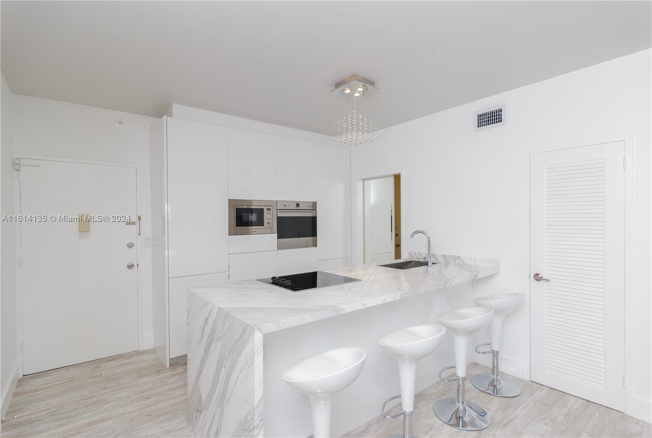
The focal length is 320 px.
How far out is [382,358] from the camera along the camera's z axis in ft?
7.65

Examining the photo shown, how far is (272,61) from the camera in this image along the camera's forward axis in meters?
2.38

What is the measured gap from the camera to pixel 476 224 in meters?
3.28

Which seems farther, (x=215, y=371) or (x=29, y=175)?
(x=29, y=175)

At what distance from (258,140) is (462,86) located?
2.18 meters

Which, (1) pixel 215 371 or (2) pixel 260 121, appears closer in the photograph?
(1) pixel 215 371

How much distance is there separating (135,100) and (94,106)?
0.57 meters

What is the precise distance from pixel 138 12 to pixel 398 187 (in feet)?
14.4

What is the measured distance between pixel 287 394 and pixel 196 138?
2.55 meters

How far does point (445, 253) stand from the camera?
357cm

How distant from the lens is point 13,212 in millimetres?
2924

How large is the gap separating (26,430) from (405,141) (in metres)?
4.27

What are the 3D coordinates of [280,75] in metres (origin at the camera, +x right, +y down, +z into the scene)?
(-0.37, -1.17, 2.63)

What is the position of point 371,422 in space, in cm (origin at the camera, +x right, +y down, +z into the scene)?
(32, 142, 225)

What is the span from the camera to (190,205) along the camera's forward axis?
322 centimetres

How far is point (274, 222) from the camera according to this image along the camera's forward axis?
12.6ft

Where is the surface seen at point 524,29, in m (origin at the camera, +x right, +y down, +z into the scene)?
(1.25, -1.20, 2.03)

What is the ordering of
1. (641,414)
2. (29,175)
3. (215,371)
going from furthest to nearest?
1. (29,175)
2. (641,414)
3. (215,371)

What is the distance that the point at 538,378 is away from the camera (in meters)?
2.82

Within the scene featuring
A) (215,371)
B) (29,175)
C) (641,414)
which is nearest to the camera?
(215,371)

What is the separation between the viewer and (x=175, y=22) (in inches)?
75.0

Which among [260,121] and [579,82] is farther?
[260,121]

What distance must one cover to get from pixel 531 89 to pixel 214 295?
3.13 meters
